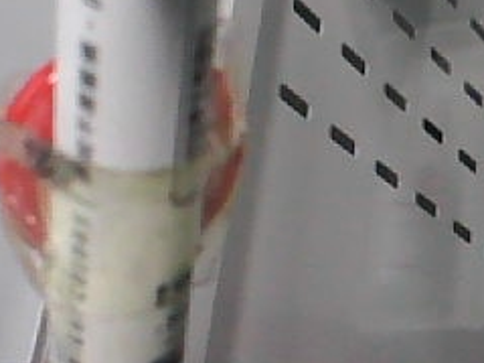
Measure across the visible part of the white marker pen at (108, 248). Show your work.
Actual size ≈ 1.5 cm
Edges: (47, 246), (195, 252)
Size in pixels = √((195 - 47)² + (252 - 246)²) = 148 px
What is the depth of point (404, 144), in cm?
46.5
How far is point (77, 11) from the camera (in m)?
0.092
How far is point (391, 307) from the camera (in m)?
0.441
